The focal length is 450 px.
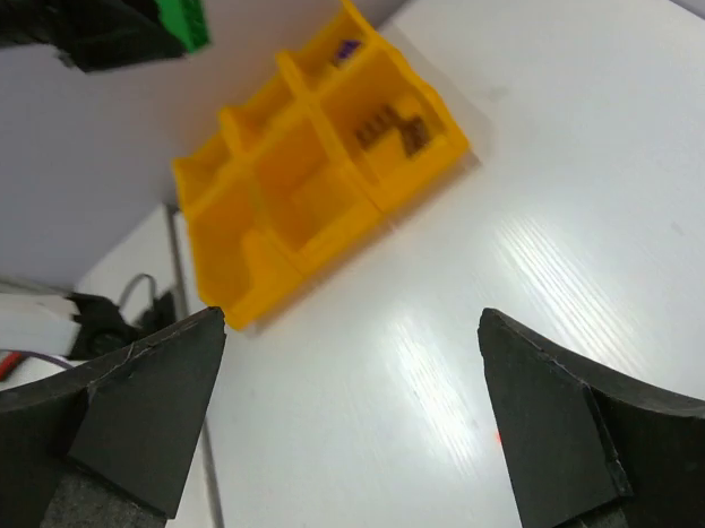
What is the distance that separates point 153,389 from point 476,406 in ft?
1.14

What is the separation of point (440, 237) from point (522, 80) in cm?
20.1

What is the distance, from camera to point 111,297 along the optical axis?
0.81 metres

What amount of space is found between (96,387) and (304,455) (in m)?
0.44

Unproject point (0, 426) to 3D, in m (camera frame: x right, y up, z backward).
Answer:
(-0.049, -0.022, -0.062)

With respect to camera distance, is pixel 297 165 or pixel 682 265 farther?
pixel 297 165

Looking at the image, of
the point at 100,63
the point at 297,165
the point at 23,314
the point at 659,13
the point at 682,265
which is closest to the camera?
the point at 682,265

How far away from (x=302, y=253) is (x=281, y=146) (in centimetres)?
16.0

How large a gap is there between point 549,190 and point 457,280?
0.13 metres

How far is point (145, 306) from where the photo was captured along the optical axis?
29.10 inches

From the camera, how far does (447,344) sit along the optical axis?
0.43m

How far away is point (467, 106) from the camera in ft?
1.70

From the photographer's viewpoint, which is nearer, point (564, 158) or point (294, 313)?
point (564, 158)

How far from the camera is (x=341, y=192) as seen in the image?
58.3cm

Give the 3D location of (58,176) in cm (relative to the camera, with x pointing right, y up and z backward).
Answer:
(-47.1, 14.0, -71.7)

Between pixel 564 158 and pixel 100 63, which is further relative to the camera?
pixel 564 158

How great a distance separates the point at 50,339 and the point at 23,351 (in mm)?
31

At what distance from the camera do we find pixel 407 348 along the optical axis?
1.491ft

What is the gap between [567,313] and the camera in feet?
1.25

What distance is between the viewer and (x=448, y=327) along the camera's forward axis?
0.44 metres

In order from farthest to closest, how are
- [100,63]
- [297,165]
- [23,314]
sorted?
[297,165] → [23,314] → [100,63]

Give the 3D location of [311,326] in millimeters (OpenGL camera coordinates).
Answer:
(-49, -75, -537)

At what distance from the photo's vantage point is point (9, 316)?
499mm
